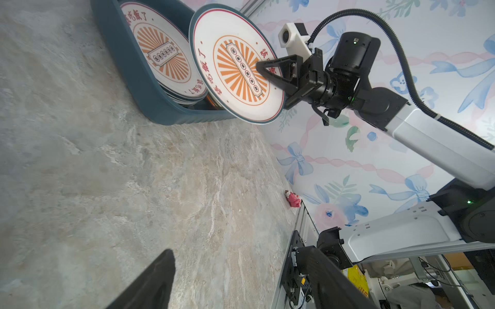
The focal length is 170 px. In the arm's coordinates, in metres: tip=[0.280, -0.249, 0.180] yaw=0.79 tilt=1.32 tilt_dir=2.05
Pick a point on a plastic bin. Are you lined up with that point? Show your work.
Plastic bin: pixel (126, 67)
Where the gripper would land if lowered vertically: (117, 283)
Error right in the picture ≈ -0.105 m (measured in the arm's xy plane; from this camera angle, the point appears right of the landing spot)
Error up in the picture ≈ 0.231 m
Picture right, in the arm's axes = (cos(yaw), sin(yaw)) = (cos(0.79), sin(0.79)) = (0.704, 0.710)
Picture up, in the arm's axes = (-sin(yaw), cos(yaw)) = (-0.710, 0.704)
Move = error right × picture right + error up × picture up = -0.105 × (0.704, 0.710) + 0.231 × (-0.710, 0.704) = (-0.238, 0.088) m
Target = tip + move = (0.280, -0.249) + (-0.238, 0.088) = (0.042, -0.161) m
Distance to move = √((-0.238)² + 0.088²) = 0.254 m
Lined up (within 0.02 m)? 0.254 ≥ 0.02, so no
